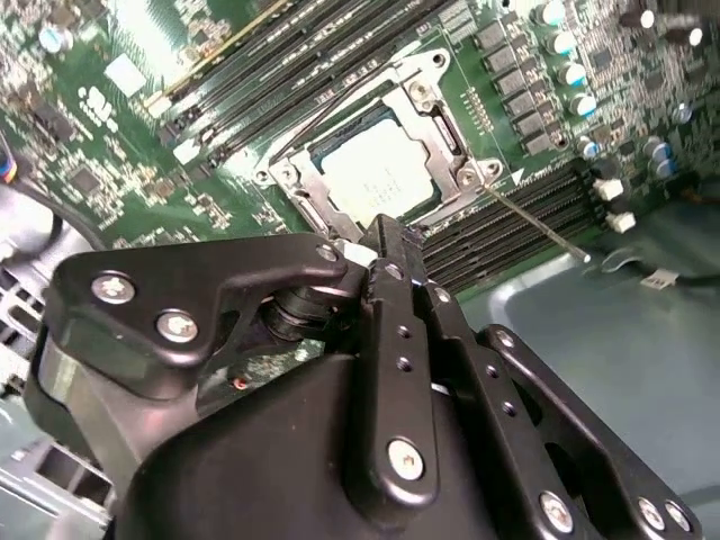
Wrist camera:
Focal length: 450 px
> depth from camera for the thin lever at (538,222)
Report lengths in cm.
Somewhere near 22.9 centimetres.
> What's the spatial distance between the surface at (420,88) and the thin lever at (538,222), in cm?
roughly 9.5 centimetres
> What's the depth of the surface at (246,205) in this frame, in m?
The surface at (246,205) sits about 0.220 metres away.
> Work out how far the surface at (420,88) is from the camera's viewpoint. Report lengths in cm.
It's about 18.6 centimetres away.
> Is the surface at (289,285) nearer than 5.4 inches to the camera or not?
yes
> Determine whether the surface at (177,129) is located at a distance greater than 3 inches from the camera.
yes
